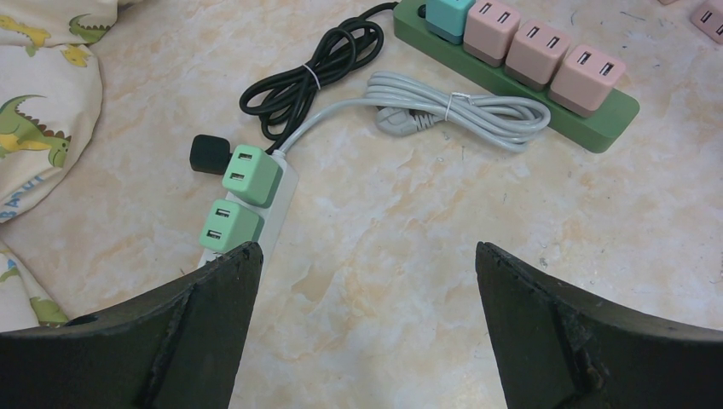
To sit at the horizontal centre of the frame, the plug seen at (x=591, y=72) should move left.
The horizontal direction the white power strip must move in the image to reach the plug is right.
In image terms, the vertical direction the white power strip must move to reach the plug is up.
